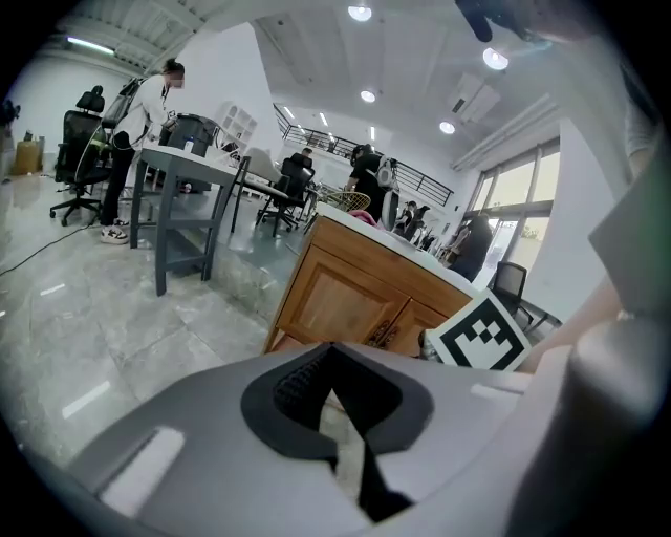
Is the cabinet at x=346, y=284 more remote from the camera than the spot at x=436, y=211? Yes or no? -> no
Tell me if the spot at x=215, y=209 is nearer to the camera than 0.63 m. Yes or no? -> no
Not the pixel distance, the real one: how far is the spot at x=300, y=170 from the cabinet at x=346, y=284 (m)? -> 2.368
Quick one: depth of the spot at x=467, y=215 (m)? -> 4.023
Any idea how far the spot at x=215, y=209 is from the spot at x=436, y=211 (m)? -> 6.493
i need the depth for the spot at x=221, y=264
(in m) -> 0.943
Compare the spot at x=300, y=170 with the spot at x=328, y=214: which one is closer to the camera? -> spot at x=328, y=214
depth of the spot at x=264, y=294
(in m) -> 0.906
